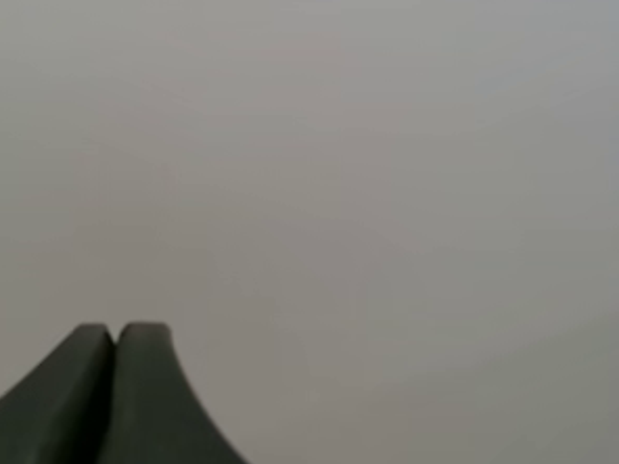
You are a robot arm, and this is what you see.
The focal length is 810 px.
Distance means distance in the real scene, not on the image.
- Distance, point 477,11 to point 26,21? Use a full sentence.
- Going straight from point 477,11 to point 26,21 covers 22.0 centimeters.
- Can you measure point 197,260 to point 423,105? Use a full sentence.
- The 3D distance between point 197,260 and point 423,105 comes to 13.6 centimeters.
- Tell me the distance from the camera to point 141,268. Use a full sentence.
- The camera is separated from point 141,268 by 41.8 centimeters.
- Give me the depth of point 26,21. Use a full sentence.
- The picture puts point 26,21 at a depth of 38.9 centimeters.
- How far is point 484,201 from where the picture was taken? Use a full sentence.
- From the lens, point 484,201 is about 39.6 centimeters away.
